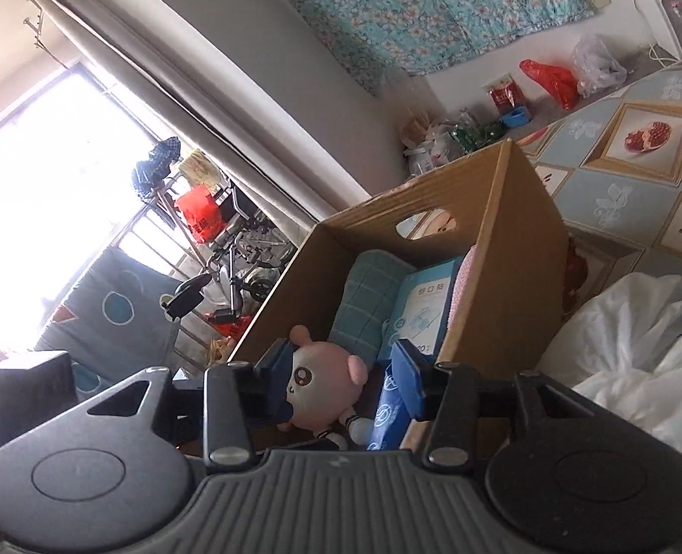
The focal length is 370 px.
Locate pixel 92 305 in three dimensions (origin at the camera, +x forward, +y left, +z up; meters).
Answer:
(2.033, 1.618, -0.201)

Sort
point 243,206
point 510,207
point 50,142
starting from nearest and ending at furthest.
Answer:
point 510,207
point 243,206
point 50,142

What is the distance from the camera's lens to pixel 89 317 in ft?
6.563

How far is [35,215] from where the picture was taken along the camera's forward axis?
2082 millimetres

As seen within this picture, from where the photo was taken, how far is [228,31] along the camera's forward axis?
132.0 cm

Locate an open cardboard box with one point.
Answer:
(508, 266)

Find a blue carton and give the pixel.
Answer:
(424,306)

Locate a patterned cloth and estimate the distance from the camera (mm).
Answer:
(632, 157), 306 mm

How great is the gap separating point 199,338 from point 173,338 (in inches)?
7.58

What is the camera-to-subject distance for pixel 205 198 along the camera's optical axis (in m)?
2.162

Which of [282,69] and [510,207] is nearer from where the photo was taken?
[510,207]

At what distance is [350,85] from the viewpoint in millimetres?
1735

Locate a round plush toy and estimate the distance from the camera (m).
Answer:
(319, 380), 0.337 m

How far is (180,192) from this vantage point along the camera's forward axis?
2629mm

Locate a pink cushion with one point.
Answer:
(461, 285)

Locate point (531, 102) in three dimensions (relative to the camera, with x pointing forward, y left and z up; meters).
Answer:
(1.492, -0.929, 0.841)

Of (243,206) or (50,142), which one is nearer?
(243,206)

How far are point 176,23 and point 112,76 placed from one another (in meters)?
0.415

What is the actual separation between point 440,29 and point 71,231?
276.4 cm

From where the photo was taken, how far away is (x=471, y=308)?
20.6cm

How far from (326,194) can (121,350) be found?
165.5 cm

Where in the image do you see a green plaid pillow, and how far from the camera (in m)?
[364,301], 0.411 m

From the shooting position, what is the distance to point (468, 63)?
1.498 meters
